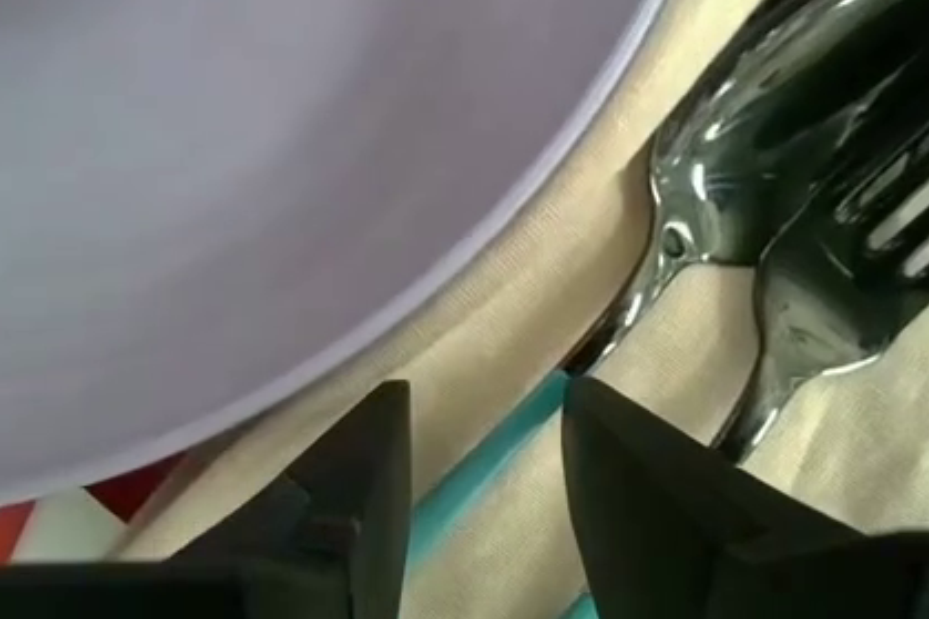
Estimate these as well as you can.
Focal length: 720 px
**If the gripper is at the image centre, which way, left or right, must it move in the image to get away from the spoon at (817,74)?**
left

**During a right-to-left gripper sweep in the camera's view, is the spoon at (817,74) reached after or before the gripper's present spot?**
before

